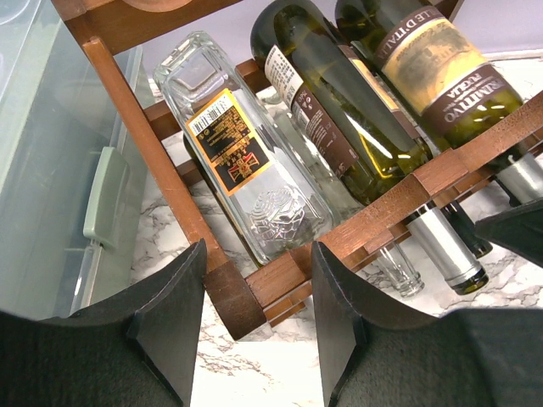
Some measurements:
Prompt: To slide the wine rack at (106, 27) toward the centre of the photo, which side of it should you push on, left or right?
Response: Left

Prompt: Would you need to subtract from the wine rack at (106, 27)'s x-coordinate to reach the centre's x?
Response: No

